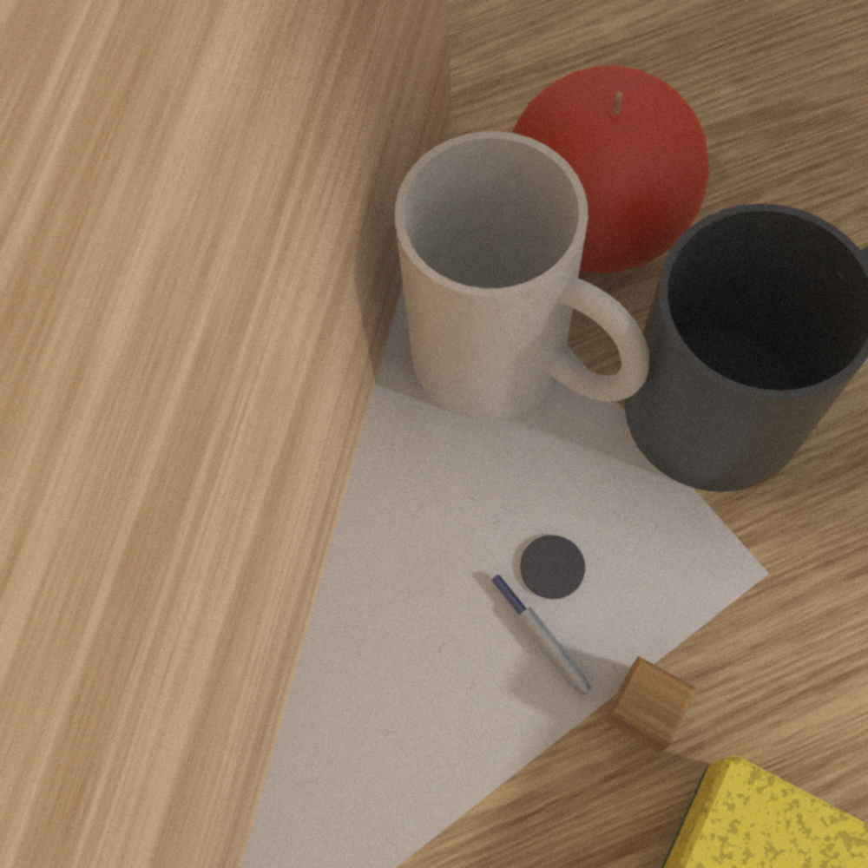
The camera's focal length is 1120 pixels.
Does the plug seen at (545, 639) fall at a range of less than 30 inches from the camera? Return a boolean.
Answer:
True
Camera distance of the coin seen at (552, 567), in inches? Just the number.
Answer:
17.4
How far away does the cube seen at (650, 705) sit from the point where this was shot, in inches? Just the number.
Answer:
15.7
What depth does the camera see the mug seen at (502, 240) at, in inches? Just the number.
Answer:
17.8
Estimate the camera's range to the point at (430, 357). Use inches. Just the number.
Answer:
17.0
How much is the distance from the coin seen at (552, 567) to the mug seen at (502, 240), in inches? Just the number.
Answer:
5.2
